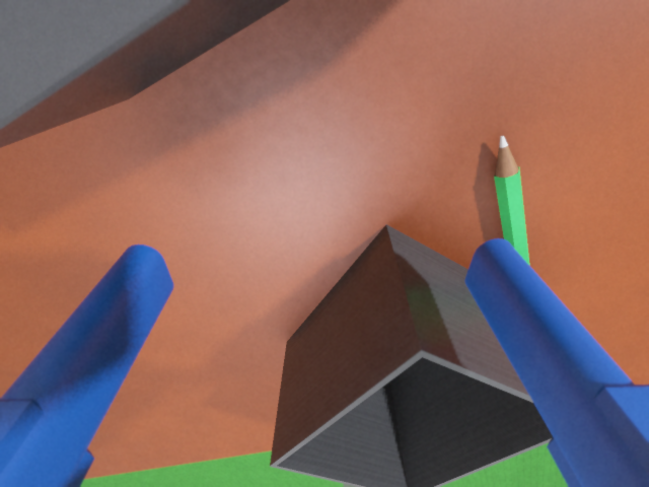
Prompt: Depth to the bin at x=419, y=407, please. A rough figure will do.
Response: about 20 centimeters

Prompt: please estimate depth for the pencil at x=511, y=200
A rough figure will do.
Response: about 14 centimeters

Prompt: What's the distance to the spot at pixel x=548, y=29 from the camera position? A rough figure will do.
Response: about 11 centimeters

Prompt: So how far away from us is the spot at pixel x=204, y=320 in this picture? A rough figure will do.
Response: about 20 centimeters

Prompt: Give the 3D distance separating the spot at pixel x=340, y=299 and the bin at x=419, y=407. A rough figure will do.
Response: about 10 centimeters

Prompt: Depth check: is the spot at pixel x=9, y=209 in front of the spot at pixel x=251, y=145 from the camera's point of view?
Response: no

